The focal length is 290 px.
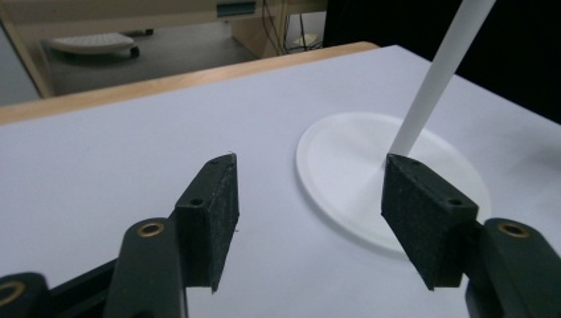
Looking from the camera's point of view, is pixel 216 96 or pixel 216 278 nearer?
pixel 216 278

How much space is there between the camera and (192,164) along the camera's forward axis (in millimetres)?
295

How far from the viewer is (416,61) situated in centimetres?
56.9

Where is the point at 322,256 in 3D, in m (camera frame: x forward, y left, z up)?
(0.235, -0.034, -0.079)

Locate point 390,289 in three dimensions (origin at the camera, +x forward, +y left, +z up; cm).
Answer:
(22.1, -8.5, -10.1)

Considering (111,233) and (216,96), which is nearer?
(111,233)

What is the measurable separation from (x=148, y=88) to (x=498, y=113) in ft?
1.778

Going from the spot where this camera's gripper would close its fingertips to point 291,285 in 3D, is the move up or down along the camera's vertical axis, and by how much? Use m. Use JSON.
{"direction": "down", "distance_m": 0.087}

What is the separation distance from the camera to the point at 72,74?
1513 mm

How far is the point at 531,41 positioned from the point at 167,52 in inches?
69.94

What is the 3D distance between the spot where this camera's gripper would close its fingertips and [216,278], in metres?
0.052

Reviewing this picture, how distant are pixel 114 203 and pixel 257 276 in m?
0.141

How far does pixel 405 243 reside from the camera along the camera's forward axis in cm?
8.8

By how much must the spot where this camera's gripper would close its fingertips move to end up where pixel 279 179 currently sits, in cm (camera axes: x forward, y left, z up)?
(18.1, 1.0, -1.3)

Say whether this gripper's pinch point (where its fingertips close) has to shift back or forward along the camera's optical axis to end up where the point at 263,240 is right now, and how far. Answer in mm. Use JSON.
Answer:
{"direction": "forward", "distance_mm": 128}

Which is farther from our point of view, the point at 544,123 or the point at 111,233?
the point at 544,123

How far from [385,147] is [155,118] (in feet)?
0.917

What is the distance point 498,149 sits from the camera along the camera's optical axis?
0.379 metres

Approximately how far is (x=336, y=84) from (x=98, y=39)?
1.682m

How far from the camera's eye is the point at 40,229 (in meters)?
0.224

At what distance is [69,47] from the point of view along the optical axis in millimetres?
1524

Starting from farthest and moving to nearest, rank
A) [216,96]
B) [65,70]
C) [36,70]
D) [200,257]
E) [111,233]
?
[65,70]
[36,70]
[216,96]
[111,233]
[200,257]

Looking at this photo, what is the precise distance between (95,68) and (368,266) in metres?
1.847

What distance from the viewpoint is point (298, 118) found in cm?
38.0

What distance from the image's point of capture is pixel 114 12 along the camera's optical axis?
116.6 cm

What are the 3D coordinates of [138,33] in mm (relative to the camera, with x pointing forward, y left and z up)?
(1967, 982, 865)

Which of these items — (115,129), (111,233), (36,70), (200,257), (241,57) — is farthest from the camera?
(241,57)
